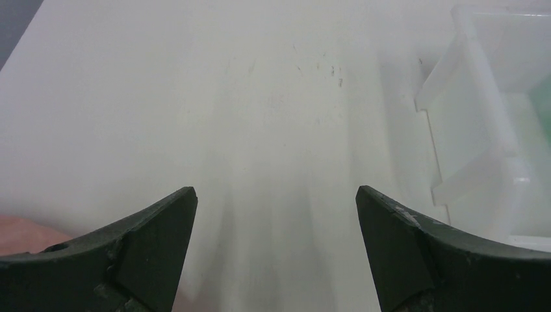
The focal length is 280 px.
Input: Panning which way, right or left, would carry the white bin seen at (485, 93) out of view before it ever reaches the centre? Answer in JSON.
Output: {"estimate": "left"}
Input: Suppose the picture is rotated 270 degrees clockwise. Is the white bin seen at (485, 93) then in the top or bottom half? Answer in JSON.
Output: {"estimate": "top"}
